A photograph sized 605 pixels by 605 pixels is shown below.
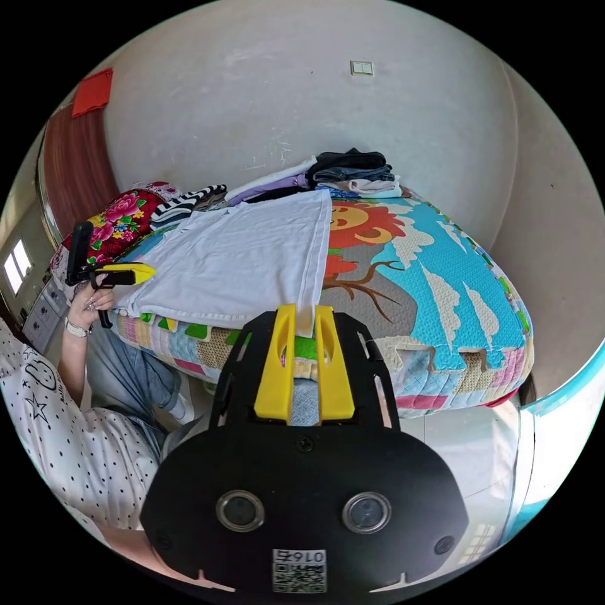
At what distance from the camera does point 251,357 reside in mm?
78

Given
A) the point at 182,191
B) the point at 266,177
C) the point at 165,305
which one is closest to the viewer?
the point at 165,305

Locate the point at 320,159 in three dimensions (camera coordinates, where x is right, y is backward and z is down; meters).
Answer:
(0.067, -0.607, -0.637)

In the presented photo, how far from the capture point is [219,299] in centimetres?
27.3

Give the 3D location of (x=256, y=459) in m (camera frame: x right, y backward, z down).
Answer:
(-0.014, -0.040, 0.045)

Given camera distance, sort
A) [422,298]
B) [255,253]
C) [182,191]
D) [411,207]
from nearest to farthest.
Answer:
[422,298]
[255,253]
[411,207]
[182,191]

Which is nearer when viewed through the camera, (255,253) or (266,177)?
(255,253)

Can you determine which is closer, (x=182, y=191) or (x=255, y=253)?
(x=255, y=253)

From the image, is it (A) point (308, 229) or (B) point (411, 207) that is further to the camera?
(B) point (411, 207)

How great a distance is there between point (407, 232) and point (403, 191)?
495 millimetres

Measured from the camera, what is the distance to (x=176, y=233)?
0.619m

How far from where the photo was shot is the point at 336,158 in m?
0.569

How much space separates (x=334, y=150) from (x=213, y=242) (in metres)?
0.886

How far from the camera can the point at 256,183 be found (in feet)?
2.282

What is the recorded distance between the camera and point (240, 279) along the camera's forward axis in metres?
0.304

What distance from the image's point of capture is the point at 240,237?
0.443 m

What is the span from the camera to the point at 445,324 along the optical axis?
0.620 feet

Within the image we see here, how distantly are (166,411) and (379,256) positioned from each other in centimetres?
104.0

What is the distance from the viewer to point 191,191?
3.321 feet

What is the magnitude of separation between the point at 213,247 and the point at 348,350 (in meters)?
0.478

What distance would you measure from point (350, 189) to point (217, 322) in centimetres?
68.8

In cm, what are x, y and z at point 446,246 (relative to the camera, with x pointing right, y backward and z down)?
(32.0, -31.1, -13.9)

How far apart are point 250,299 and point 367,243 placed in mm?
256
